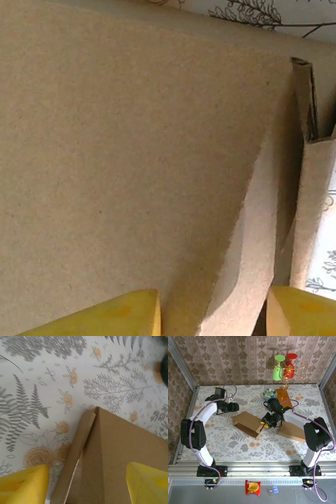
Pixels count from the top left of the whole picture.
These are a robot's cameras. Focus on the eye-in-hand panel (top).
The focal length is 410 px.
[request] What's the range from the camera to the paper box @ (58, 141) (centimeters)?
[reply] It's 11.8 centimeters away.
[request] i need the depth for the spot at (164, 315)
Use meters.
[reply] Roughly 0.098 meters.
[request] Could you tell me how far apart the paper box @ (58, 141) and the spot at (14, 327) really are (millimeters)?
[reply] That's roughly 57 millimeters.
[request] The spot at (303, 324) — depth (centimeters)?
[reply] Maybe 7.1 centimeters.
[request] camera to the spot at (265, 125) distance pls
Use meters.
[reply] 0.087 meters, roughly.
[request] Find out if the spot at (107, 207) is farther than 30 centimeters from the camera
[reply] No.
